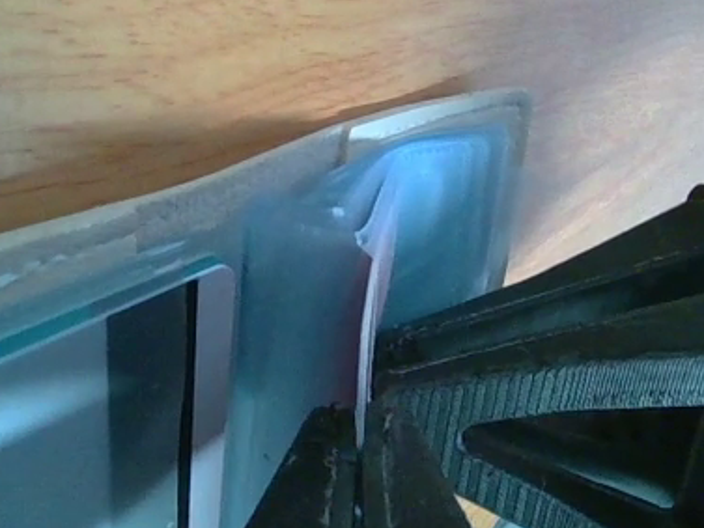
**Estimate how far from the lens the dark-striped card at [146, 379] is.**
9.0 centimetres.

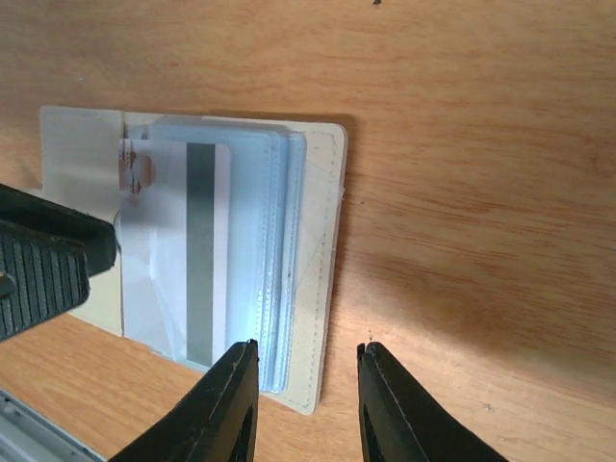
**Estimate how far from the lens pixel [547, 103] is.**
9.8 centimetres.

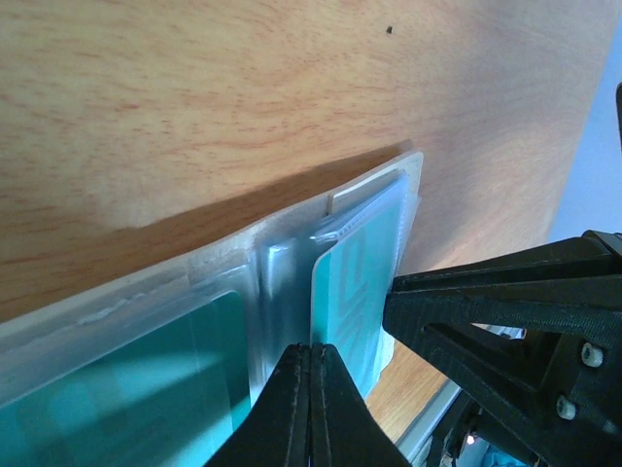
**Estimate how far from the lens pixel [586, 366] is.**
11.5 centimetres.

